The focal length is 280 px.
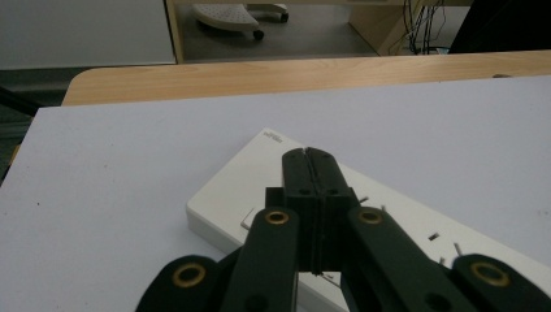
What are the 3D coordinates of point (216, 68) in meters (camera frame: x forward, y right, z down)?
(0.344, -0.073, -0.107)

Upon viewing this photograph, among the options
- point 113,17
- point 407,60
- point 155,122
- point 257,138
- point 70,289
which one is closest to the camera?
point 70,289

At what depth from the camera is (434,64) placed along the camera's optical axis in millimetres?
406

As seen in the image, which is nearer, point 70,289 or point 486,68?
point 70,289

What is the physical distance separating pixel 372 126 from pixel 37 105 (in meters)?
1.232

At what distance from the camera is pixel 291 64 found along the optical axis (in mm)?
367

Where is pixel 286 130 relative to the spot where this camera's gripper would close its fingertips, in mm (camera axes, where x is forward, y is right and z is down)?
(135, 0, -30)

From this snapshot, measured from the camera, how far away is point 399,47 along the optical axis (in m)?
1.596

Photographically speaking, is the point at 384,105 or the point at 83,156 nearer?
the point at 83,156

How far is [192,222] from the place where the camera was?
0.548 feet

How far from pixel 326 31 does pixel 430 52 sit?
64.9 cm

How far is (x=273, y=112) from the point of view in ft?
0.867

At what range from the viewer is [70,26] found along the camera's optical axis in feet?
3.588

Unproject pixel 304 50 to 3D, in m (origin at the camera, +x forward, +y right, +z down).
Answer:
(1.659, 0.170, -0.626)

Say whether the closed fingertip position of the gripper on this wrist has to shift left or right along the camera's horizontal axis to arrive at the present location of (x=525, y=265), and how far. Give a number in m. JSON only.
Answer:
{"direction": "right", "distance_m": 0.130}

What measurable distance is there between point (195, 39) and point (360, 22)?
1.092 m

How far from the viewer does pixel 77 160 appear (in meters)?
0.204

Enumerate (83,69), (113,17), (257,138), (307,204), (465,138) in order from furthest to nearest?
(83,69)
(113,17)
(465,138)
(257,138)
(307,204)

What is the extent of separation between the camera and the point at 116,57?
121.6 centimetres

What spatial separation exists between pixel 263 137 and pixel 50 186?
5.82 inches

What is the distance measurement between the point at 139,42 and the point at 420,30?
142.0 cm

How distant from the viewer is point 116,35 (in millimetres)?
1152

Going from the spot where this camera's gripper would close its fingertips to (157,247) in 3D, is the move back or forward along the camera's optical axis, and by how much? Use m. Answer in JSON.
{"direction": "forward", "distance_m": 0.054}

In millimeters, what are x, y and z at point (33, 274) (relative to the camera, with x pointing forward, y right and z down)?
(151, -131, 64)

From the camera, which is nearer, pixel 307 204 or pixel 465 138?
pixel 307 204

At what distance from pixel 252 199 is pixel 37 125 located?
0.192 metres

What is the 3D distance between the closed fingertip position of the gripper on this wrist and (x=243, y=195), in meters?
0.065
